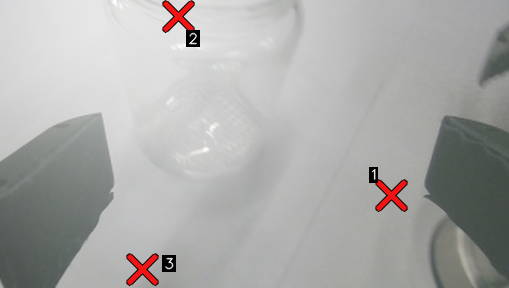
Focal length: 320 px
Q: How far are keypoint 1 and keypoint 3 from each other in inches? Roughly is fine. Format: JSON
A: {"answer_in": 5}
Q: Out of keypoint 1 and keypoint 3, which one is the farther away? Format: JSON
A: {"answer": "keypoint 1"}
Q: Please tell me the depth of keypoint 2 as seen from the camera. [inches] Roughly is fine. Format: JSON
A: {"answer_in": 10}
